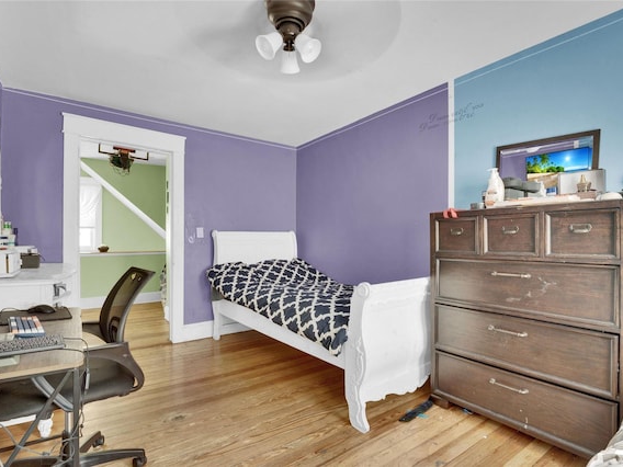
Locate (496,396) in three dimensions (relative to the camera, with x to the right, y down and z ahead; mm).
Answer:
(1064, 938, 1974)

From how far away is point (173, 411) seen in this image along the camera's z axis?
2242mm

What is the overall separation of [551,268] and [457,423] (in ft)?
3.51

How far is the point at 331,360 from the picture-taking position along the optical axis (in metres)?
2.23

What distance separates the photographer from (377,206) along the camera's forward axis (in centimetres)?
336

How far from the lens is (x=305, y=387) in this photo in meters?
2.60

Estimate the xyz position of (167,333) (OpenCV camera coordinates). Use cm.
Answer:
(-167, 116, 395)

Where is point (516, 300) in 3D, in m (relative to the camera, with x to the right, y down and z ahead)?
(1.13, 0.37, 1.90)

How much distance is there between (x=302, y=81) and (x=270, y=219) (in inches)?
78.0

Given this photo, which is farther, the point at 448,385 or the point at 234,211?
the point at 234,211

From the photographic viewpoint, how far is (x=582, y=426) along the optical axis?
5.44ft

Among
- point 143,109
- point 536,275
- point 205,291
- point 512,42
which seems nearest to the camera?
point 536,275

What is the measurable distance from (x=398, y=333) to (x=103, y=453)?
1.71m

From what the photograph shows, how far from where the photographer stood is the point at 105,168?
559cm

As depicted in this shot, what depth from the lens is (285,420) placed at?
2134 millimetres

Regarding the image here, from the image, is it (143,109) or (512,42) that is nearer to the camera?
(512,42)

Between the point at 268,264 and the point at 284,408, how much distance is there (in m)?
1.80

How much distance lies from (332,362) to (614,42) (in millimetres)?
2498

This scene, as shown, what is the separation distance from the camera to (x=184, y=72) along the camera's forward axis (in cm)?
257

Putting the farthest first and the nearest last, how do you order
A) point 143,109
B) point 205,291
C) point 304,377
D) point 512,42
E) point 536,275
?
point 205,291, point 143,109, point 304,377, point 512,42, point 536,275

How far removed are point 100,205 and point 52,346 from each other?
17.2 feet

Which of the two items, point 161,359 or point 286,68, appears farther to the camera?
point 161,359

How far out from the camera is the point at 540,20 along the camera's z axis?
6.50ft
